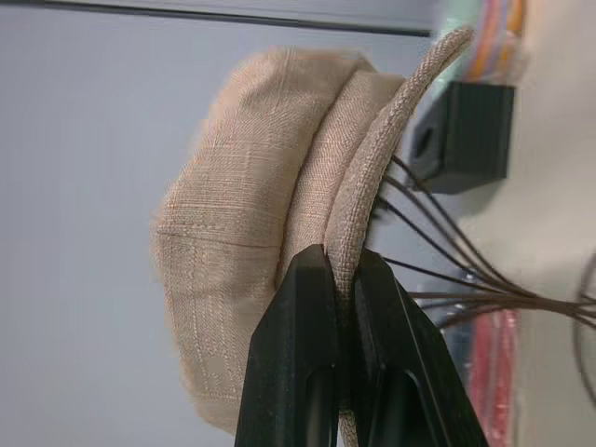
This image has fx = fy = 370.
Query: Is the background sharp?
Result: No, the background looks soft and blurry.
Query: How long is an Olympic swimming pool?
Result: An Olympic swimming pool is 50 metres long.
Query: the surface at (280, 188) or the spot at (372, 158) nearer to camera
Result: spot at (372, 158)
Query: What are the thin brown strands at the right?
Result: Cables
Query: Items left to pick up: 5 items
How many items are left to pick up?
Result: 5 items
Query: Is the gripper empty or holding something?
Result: The gripper is holding a piece of beige fabric.
